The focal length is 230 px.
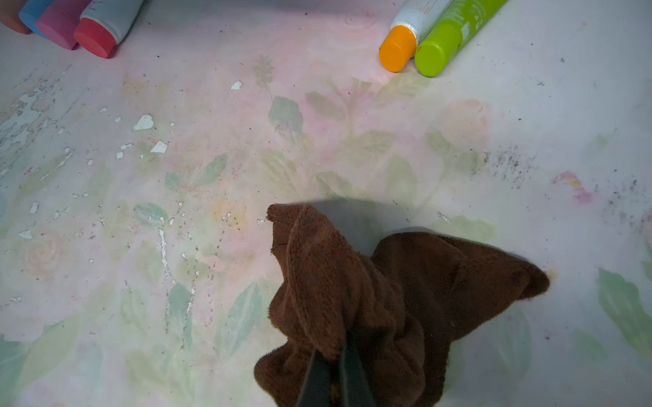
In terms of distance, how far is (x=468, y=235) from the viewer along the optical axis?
17.7cm

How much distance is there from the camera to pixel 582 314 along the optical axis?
0.16 metres

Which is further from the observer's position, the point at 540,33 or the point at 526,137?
the point at 540,33

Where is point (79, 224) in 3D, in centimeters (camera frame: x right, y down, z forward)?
(-23.4, 1.4, 21.5)

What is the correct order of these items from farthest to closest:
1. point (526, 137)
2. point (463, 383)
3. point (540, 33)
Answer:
point (540, 33)
point (526, 137)
point (463, 383)

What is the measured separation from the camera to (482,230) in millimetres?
176

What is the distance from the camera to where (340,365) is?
0.07 metres

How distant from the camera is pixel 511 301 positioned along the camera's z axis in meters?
0.16

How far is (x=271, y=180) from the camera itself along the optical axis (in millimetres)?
205

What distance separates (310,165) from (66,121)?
0.28 metres

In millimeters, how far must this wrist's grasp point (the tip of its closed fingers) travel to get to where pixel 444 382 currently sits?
115

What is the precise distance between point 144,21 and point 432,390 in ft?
1.49

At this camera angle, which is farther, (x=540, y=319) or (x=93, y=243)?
(x=93, y=243)

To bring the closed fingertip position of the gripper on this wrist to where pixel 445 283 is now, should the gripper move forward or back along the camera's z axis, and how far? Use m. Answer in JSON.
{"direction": "forward", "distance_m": 0.069}

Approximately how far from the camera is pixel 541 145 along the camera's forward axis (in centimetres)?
18.8

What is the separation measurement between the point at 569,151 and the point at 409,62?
0.15 meters

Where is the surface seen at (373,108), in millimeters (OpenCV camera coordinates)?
(43, -88, 213)

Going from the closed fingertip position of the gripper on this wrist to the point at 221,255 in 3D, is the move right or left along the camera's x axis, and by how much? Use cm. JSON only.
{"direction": "left", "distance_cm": 9.0}

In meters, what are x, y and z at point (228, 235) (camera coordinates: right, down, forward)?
(-0.085, 0.021, 0.197)

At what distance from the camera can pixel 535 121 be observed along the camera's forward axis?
0.19 m

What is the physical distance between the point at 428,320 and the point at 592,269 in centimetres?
12.3

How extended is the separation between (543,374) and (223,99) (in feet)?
1.09

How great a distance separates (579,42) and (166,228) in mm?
404

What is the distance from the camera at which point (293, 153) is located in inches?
8.26

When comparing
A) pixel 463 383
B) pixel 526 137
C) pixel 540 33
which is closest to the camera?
pixel 463 383

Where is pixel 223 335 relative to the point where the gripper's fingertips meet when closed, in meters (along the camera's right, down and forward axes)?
(-0.081, 0.041, 0.082)

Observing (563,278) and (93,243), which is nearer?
(563,278)
